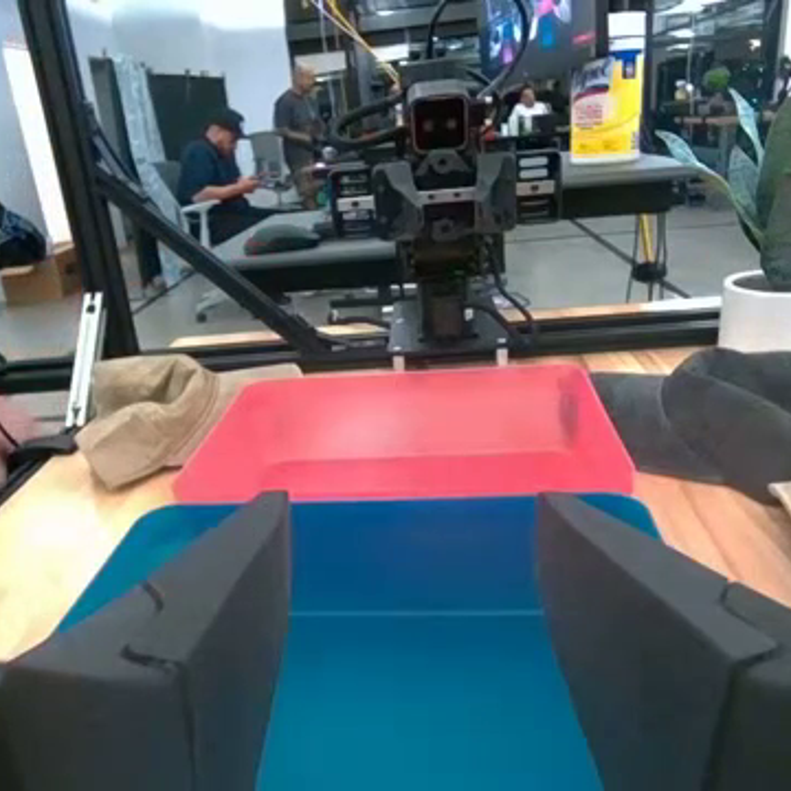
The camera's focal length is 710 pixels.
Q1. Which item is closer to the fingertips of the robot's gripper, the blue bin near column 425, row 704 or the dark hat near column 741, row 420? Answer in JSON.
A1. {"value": "blue bin"}

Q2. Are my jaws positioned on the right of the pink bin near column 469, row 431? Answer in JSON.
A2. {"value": false}

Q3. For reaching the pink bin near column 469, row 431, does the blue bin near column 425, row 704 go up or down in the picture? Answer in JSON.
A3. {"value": "up"}

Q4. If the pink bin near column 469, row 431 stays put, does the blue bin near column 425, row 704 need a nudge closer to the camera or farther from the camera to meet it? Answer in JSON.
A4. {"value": "farther"}

